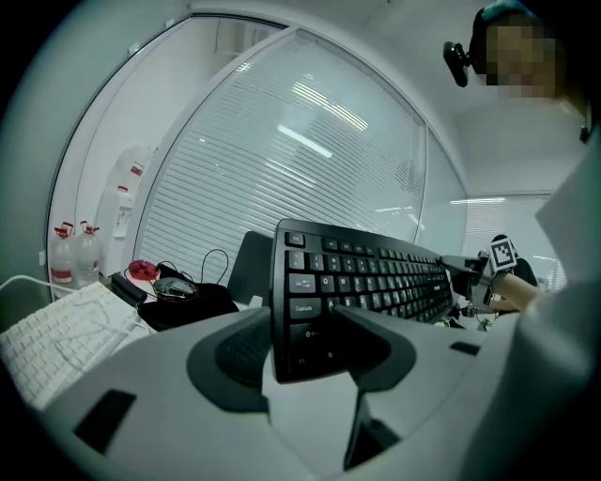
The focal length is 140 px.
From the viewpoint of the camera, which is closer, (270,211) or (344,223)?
(270,211)

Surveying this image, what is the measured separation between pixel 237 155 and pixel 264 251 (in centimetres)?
32.3

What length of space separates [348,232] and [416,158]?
3.480ft

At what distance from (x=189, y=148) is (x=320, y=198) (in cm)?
48.3

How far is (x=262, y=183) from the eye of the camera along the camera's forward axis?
429mm

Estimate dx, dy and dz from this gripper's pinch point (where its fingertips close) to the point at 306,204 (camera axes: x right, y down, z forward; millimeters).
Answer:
(12, -181, 374)

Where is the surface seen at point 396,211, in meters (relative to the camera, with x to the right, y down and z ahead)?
(0.491, -0.149, 0.638)

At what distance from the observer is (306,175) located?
0.476 meters

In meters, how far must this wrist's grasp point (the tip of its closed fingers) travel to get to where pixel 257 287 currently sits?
0.359

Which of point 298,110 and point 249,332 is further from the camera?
point 298,110

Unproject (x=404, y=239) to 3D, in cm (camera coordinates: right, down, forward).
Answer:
(56.2, -1.0, 67.1)

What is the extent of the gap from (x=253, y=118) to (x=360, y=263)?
0.573 metres

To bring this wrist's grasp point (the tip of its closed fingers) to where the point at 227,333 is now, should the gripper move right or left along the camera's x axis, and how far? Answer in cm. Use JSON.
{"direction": "left", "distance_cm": 4.0}

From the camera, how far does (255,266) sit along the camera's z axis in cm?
41.7

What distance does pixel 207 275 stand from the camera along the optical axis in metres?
0.391

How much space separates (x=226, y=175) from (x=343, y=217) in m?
0.439

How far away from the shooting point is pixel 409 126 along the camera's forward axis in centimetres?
67.8

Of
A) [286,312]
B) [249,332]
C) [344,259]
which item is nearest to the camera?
[249,332]

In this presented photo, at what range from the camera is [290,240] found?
106mm

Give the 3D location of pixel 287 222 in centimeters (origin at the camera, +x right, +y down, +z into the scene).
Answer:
(-1.0, -1.5, 11.2)

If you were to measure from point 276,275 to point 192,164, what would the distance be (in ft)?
1.603

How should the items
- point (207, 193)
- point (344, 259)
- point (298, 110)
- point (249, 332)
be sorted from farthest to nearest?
1. point (298, 110)
2. point (207, 193)
3. point (344, 259)
4. point (249, 332)

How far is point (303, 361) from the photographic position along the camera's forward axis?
0.077 metres

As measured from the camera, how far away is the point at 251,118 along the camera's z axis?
391 mm

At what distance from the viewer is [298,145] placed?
1.495 ft

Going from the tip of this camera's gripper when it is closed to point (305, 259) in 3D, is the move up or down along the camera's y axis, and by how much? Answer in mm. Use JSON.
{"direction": "up", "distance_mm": 39}

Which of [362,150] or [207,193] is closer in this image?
[207,193]
